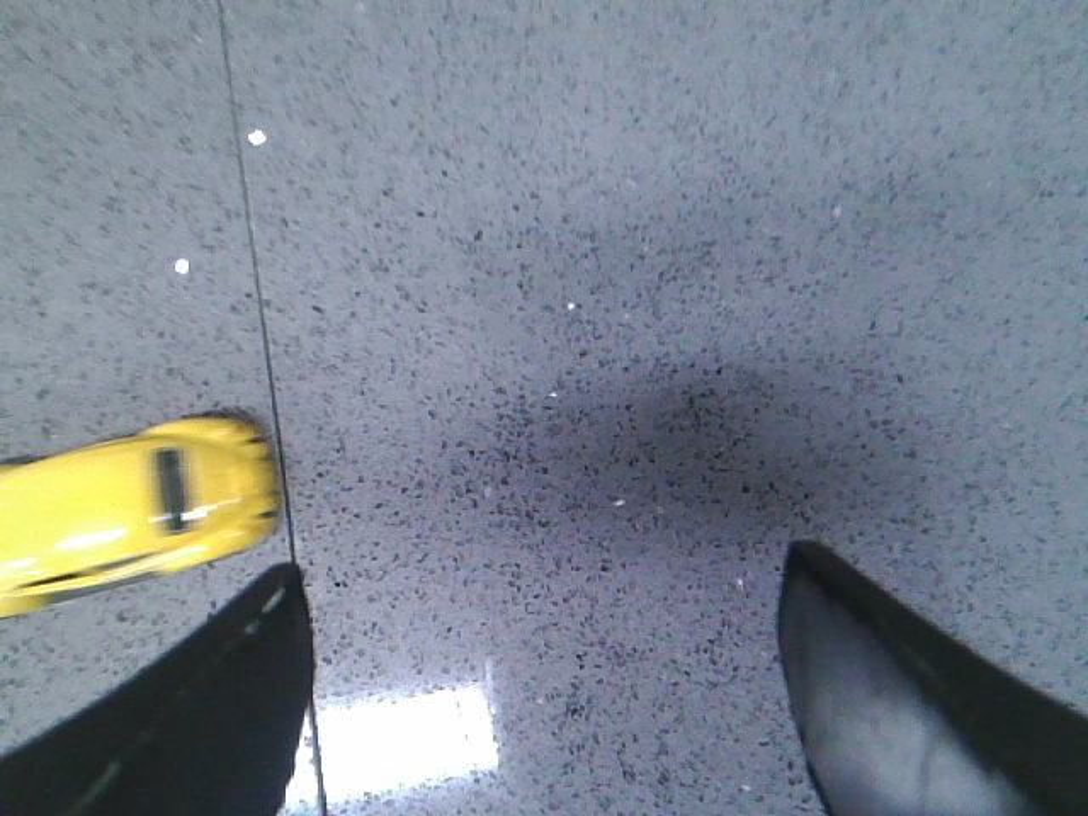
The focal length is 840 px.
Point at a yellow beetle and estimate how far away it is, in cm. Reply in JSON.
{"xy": [172, 497], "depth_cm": 25.5}
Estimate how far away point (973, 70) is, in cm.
31.4
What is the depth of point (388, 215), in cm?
29.9
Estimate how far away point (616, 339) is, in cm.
29.5
